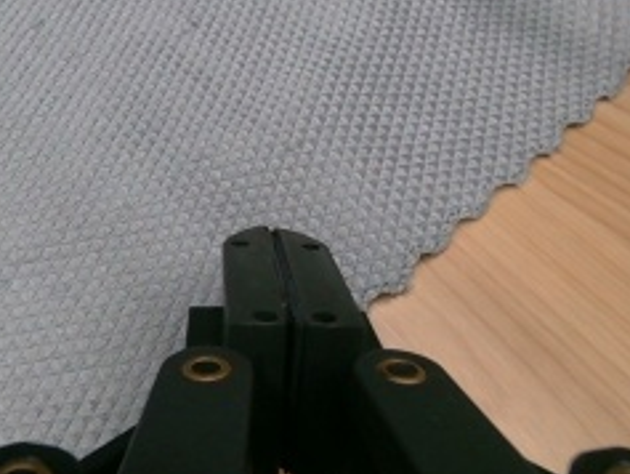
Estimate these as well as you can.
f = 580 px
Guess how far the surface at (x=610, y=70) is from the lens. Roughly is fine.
The surface at (x=610, y=70) sits about 16 cm away.
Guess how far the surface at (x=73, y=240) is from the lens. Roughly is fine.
The surface at (x=73, y=240) sits about 10 cm away.
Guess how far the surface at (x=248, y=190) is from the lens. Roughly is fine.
The surface at (x=248, y=190) sits about 12 cm away.
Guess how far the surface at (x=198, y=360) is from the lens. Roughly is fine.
The surface at (x=198, y=360) sits about 7 cm away.
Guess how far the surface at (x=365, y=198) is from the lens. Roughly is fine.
The surface at (x=365, y=198) sits about 12 cm away.
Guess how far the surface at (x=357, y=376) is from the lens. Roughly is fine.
The surface at (x=357, y=376) sits about 7 cm away.
